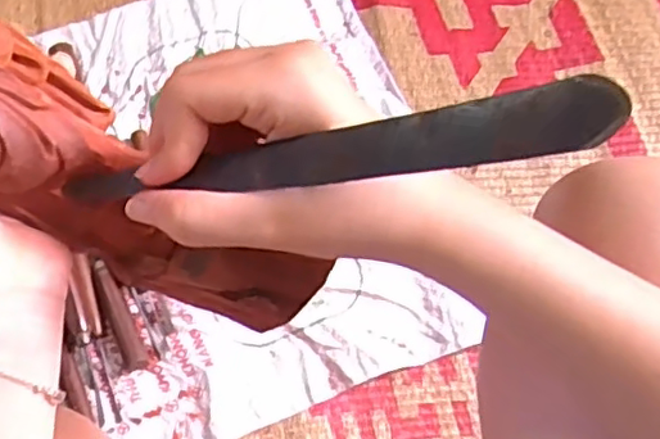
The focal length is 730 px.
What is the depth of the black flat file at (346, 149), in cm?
25.2
